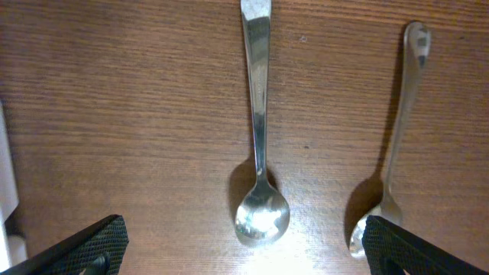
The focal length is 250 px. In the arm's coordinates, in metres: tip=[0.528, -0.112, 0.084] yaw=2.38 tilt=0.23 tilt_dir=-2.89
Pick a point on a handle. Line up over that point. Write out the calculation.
Handle: at (416, 33)
Where the gripper would land: (227, 156)
Error right in the picture ≈ 0.132 m
Error up in the picture ≈ 0.086 m
Picture right, in the arm's axes = (cos(yaw), sin(yaw)) = (cos(2.38), sin(2.38)) = (-0.724, 0.690)
Picture up, in the arm's axes = (-sin(yaw), cos(yaw)) = (-0.690, -0.724)
Move = error right × picture right + error up × picture up = 0.132 × (-0.724, 0.690) + 0.086 × (-0.690, -0.724) = (-0.155, 0.029) m
New position = tip + move = (0.528, -0.112) + (-0.155, 0.029) = (0.373, -0.083) m
Length of the move = √((-0.155)² + 0.029²) = 0.158 m
Already lined up (within 0.02 m)? 0.158 ≥ 0.02, so no
